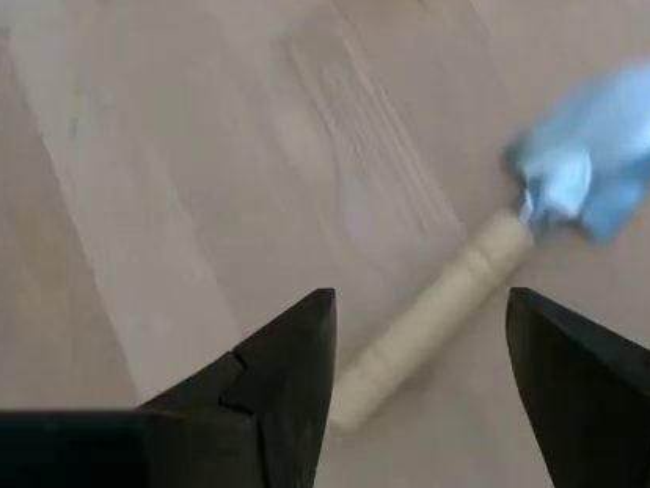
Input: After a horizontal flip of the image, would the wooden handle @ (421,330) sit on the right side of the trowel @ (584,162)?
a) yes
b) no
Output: a
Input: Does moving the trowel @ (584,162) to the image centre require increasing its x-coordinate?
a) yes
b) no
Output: b
